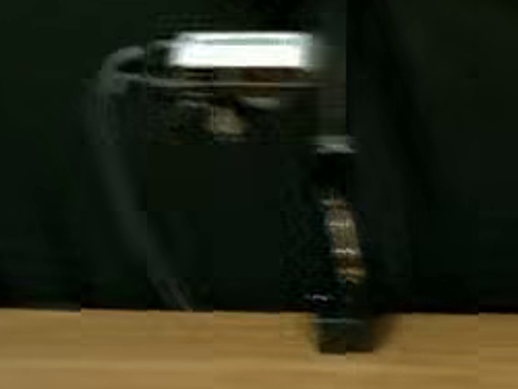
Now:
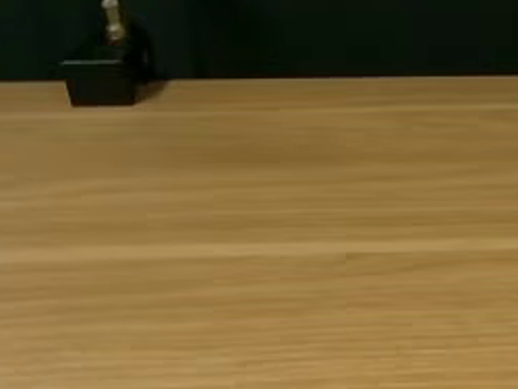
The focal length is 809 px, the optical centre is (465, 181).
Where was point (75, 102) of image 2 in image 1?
[321, 349]
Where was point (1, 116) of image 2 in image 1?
[259, 367]
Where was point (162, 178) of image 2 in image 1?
out of view
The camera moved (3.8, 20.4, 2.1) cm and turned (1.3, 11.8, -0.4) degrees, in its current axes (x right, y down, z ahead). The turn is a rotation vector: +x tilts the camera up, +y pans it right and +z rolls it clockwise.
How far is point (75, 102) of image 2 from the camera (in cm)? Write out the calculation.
Match in image 1: (321, 349)
Lens distortion: small
With the camera's turn undone = (321, 349) rotated by (-1.3, -11.8, 0.4) degrees = (137, 378)
Shift in y = 378 - 102 = 276 px
Pixels from centre = 378 - 181 = 197 px
Depth = (focal length * move down - pixels from centre * move ahead) / shift = (809 * 20.4 - 197 * 2.1) / 276 = (16503.6 - 413.7) / 276 = 16089.9 / 276 = 58.3 cm
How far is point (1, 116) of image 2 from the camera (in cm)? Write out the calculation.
Match in image 1: (259, 367)
Lens distortion: too large to triangulate
Depth: about 56.1 cm
